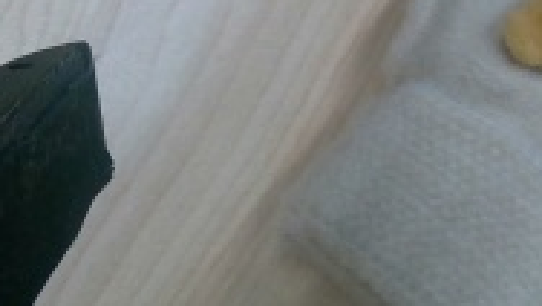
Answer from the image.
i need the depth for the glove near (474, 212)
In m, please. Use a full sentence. The distance from the camera to the glove near (474, 212) is 0.146 metres.
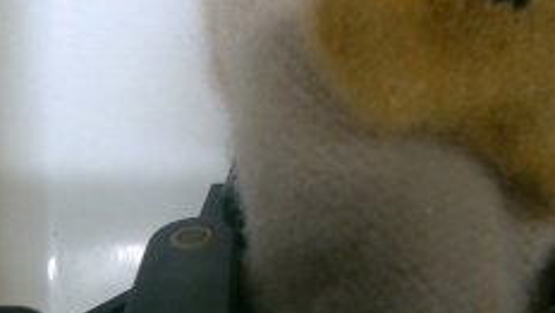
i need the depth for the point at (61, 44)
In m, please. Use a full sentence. The distance from the camera to the point at (61, 44) is 0.122 metres.
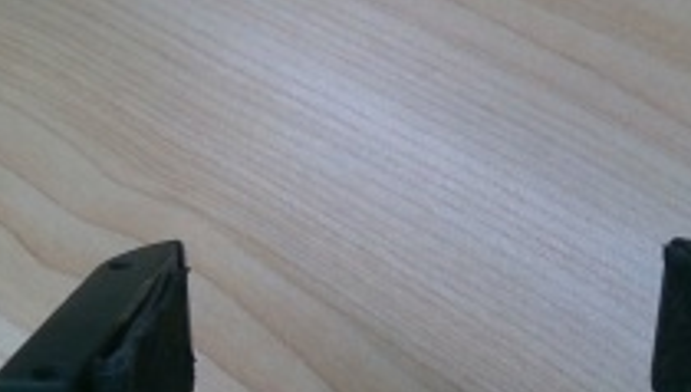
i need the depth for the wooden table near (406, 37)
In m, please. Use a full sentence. The distance from the camera to the wooden table near (406, 37) is 0.192 metres.
